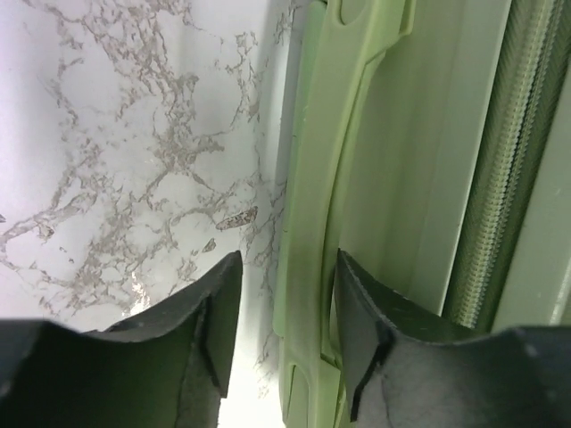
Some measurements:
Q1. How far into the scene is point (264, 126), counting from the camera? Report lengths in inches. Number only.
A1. 7.4

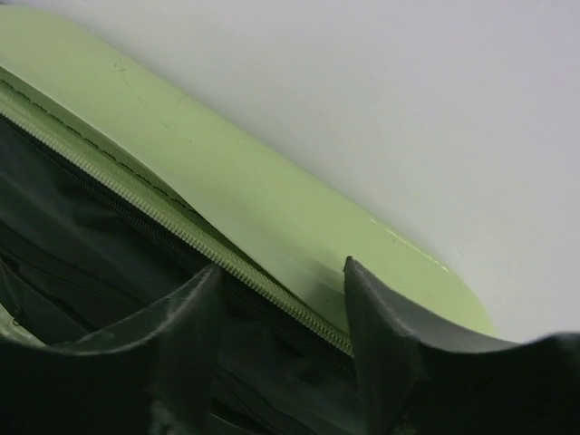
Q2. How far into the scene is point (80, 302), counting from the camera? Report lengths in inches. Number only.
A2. 10.2

